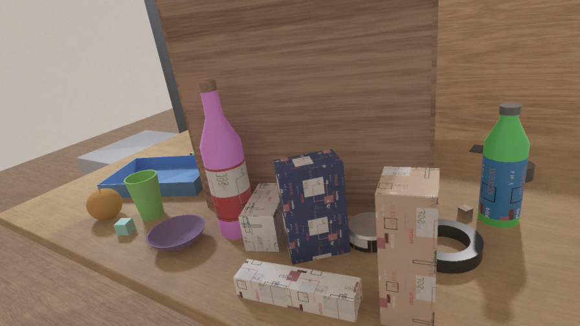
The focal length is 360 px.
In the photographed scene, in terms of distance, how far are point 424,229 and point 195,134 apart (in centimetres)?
51.5

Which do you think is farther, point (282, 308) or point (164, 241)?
point (164, 241)

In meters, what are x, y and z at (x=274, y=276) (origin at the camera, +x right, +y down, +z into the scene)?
(-0.022, 0.167, 0.528)

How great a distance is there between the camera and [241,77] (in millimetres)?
667

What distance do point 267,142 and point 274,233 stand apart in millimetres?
183

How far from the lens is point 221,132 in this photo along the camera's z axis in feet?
2.064

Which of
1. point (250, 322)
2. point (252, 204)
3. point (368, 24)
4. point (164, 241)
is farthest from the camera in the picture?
point (164, 241)

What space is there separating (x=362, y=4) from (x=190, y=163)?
701 mm

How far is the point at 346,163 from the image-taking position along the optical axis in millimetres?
676

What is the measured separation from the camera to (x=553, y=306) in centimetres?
46.3

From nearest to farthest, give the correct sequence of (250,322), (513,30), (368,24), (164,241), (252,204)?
(250,322) → (368,24) → (252,204) → (164,241) → (513,30)

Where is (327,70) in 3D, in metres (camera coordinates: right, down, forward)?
(0.065, -0.158, 0.614)

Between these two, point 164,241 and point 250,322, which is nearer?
point 250,322

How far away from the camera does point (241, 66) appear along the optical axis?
658mm

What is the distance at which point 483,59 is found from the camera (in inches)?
41.32

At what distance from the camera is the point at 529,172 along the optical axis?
74.0 cm

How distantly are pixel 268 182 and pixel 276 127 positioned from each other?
0.403ft

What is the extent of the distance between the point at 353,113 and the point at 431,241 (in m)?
0.297

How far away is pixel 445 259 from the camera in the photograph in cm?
53.6

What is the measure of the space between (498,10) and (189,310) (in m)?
1.062

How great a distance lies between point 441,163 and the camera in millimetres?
883

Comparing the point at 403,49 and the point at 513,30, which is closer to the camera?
the point at 403,49

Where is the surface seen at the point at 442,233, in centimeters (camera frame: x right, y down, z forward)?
(26.3, 12.2, 62.1)
